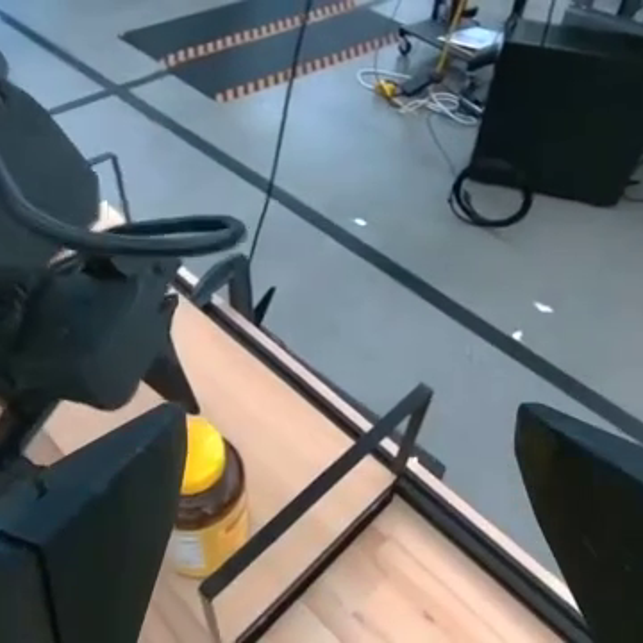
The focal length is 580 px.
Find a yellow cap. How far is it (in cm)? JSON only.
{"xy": [206, 458], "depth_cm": 36.6}
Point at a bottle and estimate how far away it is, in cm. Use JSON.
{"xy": [209, 534], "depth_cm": 38.7}
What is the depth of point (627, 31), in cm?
206.8
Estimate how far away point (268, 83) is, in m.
2.981
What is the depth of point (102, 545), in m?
0.072
